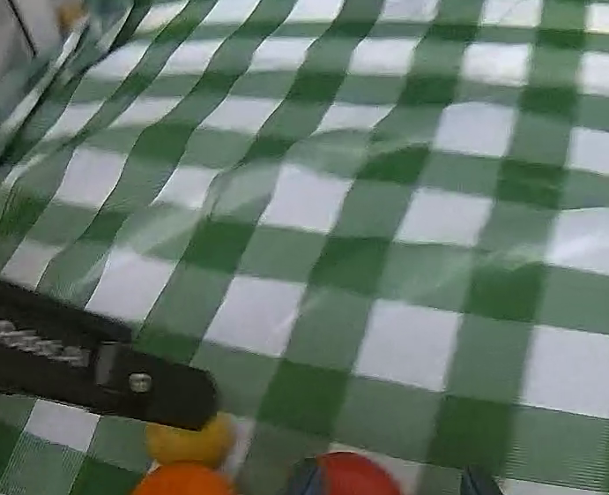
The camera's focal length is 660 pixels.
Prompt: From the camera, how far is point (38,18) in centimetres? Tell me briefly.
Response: It's 40.7 cm away.

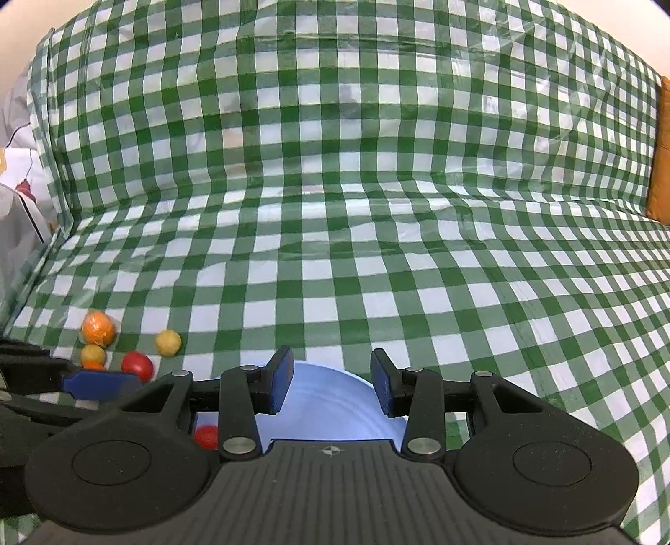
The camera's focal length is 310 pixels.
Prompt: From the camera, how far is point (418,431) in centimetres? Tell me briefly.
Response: It's 6.3 cm away.

